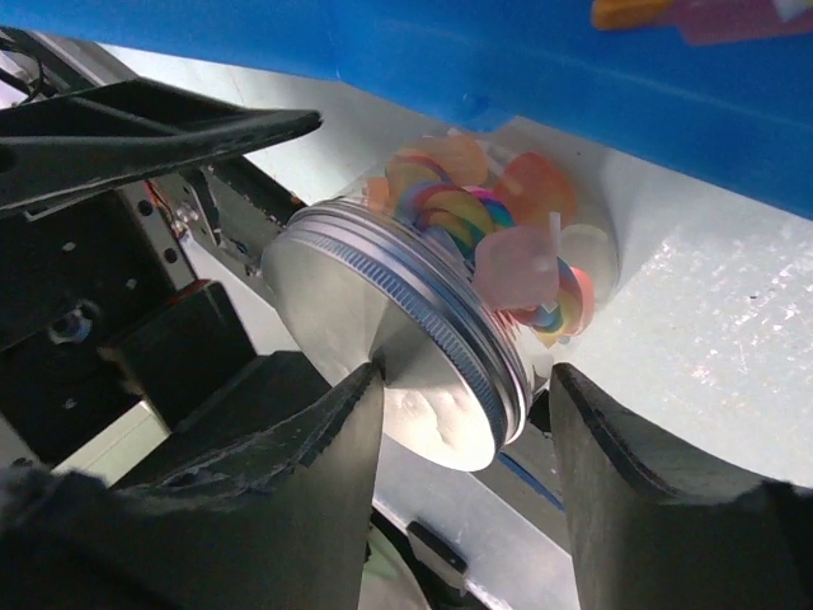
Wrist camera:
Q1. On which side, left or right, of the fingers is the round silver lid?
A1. Left

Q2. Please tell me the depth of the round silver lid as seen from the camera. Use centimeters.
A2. About 11.9 cm

